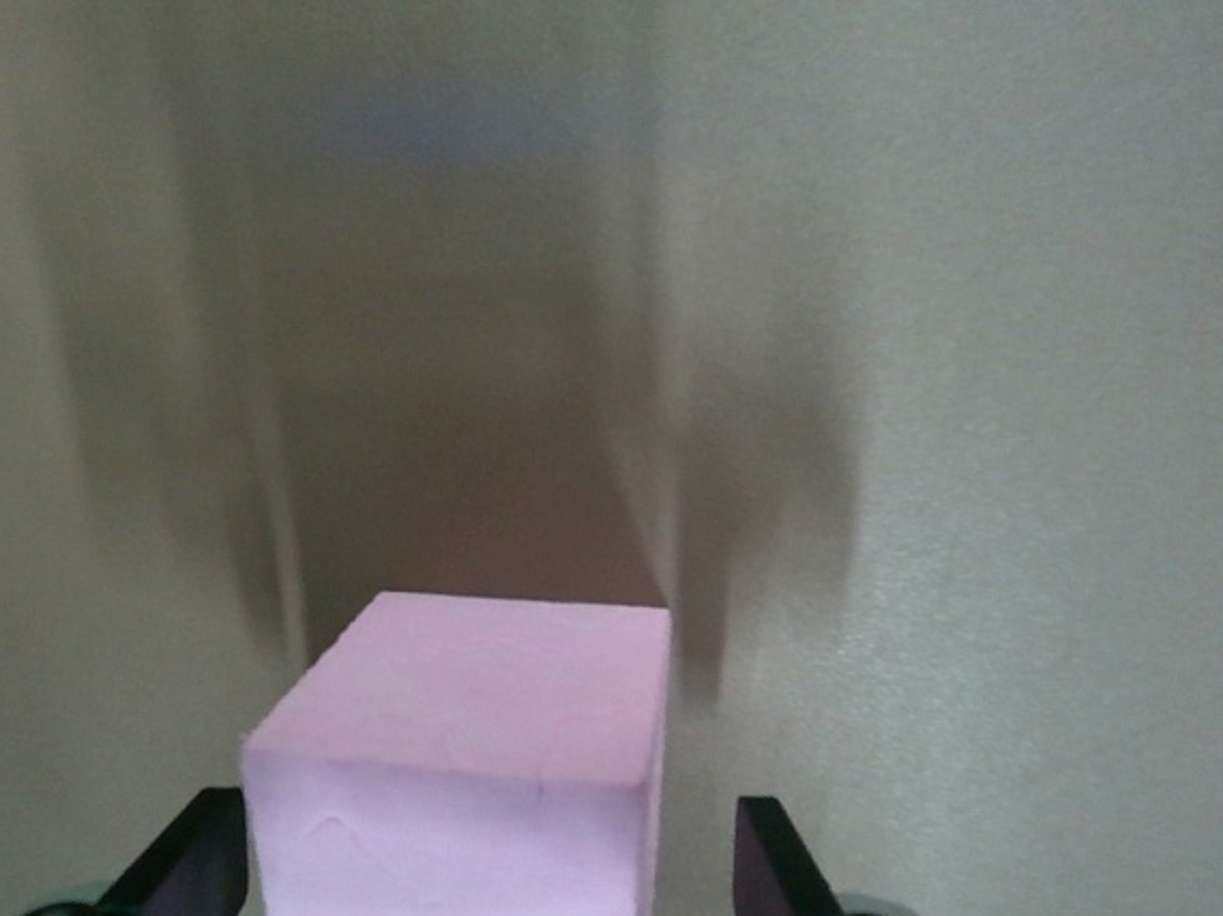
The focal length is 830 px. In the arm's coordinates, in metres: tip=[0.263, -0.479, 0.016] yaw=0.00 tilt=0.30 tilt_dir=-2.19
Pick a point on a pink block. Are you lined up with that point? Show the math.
Pink block: at (449, 781)
Going straight down, the gripper lands at: (493, 838)
Error right in the picture ≈ 0.005 m (measured in the arm's xy plane; from this camera angle, the point appears left of the landing spot)
Error up in the picture ≈ 0.041 m
Picture right, in the arm's axes = (cos(yaw), sin(yaw)) = (cos(0.00), sin(0.00)) = (1.000, 0.000)
Picture up, in the arm's axes = (-sin(yaw), cos(yaw)) = (0.000, 1.000)
Move = error right × picture right + error up × picture up = 0.005 × (1.000, 0.000) + 0.041 × (0.000, 1.000) = (0.005, 0.041) m
Goal = tip + move = (0.263, -0.479) + (0.005, 0.041) = (0.268, -0.438) m
Length of the move = √(0.005² + 0.041²) = 0.041 m
Lined up (within 0.02 m)? 0.041 ≥ 0.02, so no
